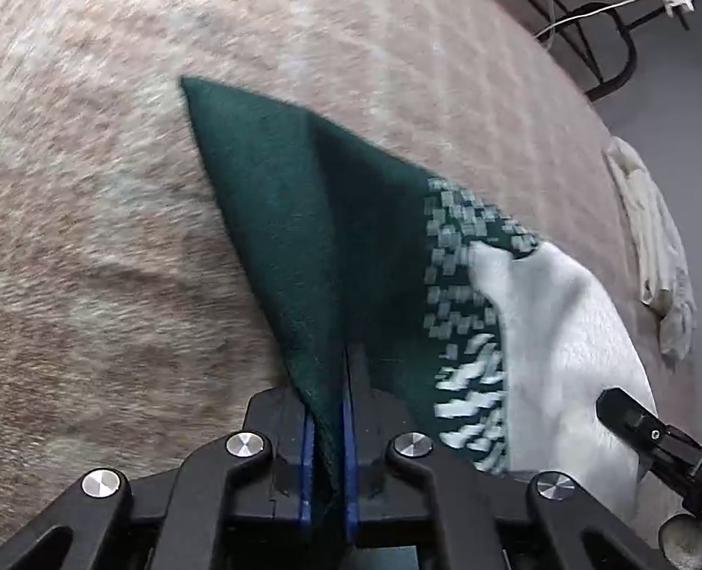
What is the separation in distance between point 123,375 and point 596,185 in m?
0.431

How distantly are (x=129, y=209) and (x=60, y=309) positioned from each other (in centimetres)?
3.7

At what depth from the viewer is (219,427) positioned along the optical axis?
124 mm

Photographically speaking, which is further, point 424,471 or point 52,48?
point 52,48

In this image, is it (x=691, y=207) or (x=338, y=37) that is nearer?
(x=338, y=37)

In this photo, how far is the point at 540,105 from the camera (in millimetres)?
354

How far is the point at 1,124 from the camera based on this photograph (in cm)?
10.3

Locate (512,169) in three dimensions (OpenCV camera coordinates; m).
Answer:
(0.103, -0.071, 0.275)

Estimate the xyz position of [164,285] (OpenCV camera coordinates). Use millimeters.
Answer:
(-54, 1, 126)

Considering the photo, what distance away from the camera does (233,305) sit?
0.450 feet

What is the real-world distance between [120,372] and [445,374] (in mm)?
112

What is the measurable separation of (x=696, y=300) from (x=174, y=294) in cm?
135.5

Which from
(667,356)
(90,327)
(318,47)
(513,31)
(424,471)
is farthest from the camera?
(667,356)

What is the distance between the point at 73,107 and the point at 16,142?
0.074 feet

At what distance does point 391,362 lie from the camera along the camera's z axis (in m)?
0.153

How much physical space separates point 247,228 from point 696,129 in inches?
60.90

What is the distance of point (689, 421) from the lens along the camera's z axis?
1.803 ft

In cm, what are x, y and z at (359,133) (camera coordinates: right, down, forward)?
(0.4, -6.5, 19.3)

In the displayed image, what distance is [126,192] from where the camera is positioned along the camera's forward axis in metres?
0.126

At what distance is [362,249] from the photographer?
0.147m

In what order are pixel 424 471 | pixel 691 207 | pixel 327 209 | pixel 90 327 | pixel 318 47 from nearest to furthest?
pixel 424 471 → pixel 90 327 → pixel 327 209 → pixel 318 47 → pixel 691 207

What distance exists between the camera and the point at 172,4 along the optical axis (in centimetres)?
14.8

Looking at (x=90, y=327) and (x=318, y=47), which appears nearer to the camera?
(x=90, y=327)
